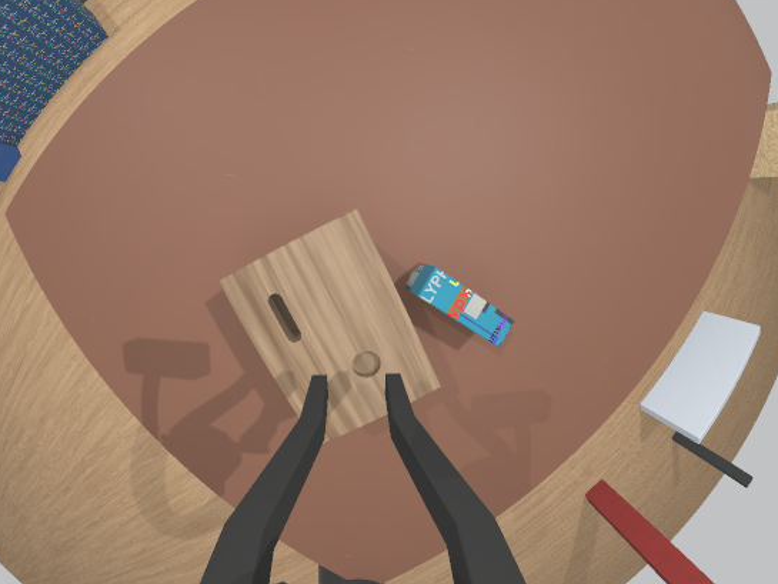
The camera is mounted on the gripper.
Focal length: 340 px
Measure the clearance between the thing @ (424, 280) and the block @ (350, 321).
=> 0.6 in
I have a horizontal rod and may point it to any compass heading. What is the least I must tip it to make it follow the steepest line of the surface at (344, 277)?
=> 0 deg
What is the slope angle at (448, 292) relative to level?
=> 0 deg
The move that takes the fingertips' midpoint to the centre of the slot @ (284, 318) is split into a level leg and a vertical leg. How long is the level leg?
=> 1.6 in
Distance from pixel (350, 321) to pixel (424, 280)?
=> 2.7 in
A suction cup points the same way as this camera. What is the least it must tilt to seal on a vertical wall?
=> 76 deg
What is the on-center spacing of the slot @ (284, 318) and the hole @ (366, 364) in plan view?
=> 2.0 in
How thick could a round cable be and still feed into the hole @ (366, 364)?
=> 0.6 in
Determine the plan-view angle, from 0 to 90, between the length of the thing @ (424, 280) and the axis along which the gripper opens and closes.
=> 33 deg
